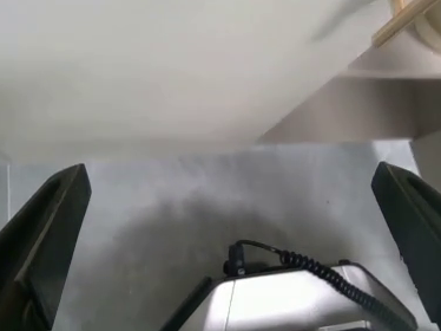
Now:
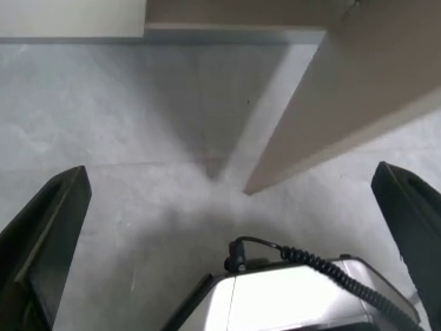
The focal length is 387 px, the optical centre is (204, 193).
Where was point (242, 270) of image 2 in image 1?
on the gripper
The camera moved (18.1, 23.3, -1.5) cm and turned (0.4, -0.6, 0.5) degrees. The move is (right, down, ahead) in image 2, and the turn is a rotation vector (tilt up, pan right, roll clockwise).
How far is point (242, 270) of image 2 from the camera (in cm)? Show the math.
In image 1: it moves with the camera, so can't triangulate
Depth by eye: about 57.0 cm
